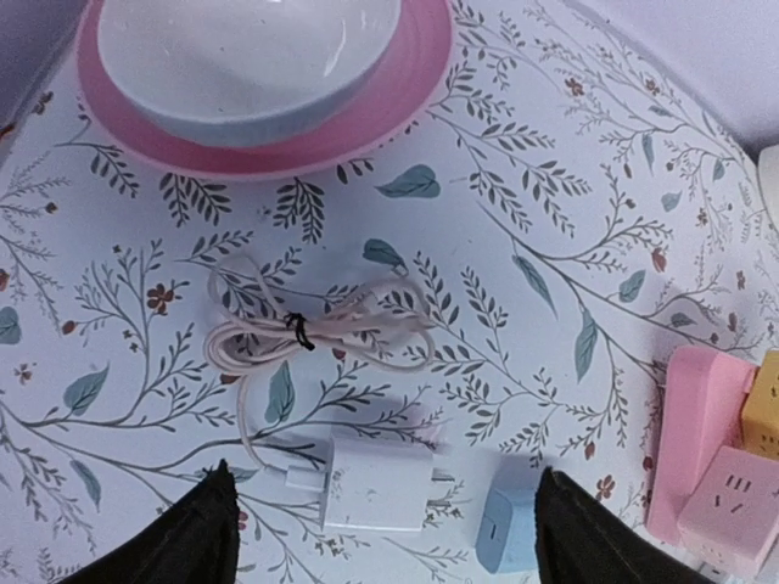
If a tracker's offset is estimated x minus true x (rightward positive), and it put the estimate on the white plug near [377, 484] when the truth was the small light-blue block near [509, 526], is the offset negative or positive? negative
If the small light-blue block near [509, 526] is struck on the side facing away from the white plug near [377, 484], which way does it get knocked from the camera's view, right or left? left
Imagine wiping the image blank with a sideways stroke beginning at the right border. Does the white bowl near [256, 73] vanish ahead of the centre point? no
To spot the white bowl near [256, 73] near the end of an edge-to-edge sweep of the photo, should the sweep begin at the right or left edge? right
